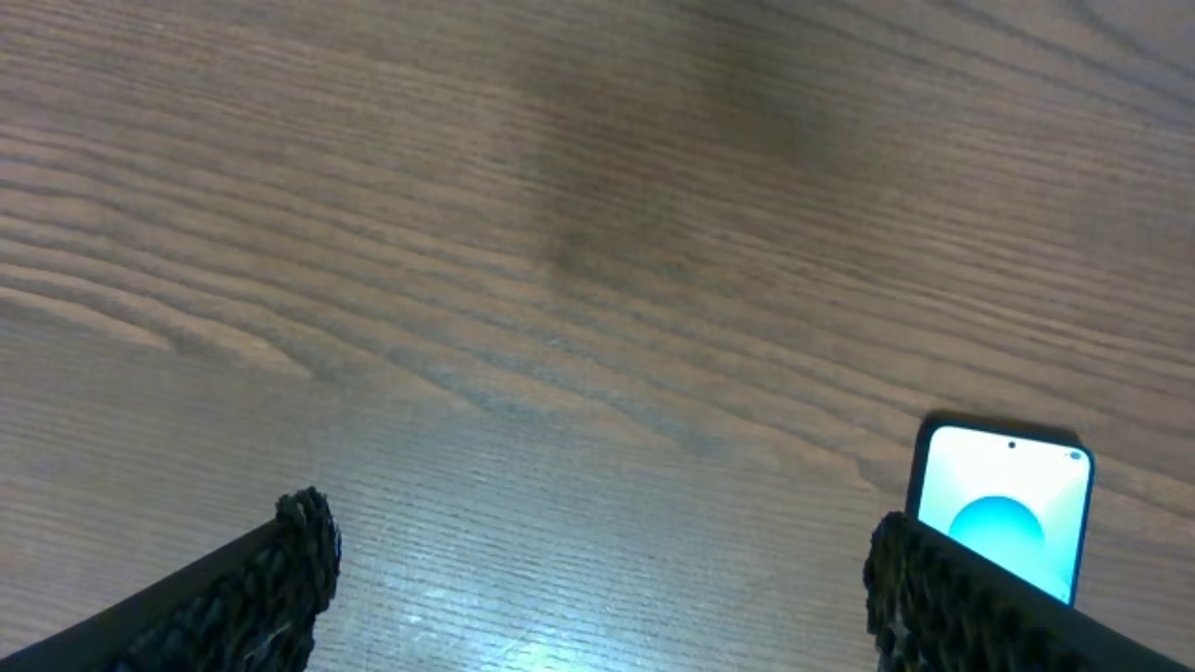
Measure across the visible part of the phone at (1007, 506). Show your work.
True size ≈ 7.7 cm
Opposite edges: (910, 490), (1085, 519)
Size in the image = sqrt((1085 - 910)^2 + (519 - 490)^2) = 177 px
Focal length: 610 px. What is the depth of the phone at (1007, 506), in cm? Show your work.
Depth = focal length * true size / size in the image = 610 * 7.7 / 177 = 26.5 cm
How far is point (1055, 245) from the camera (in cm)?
27.6
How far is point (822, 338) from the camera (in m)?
0.271
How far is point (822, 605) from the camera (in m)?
0.267
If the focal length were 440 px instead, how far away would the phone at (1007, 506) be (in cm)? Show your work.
Depth = focal length * true size / size in the image = 440 * 7.7 / 177 = 19.1 cm
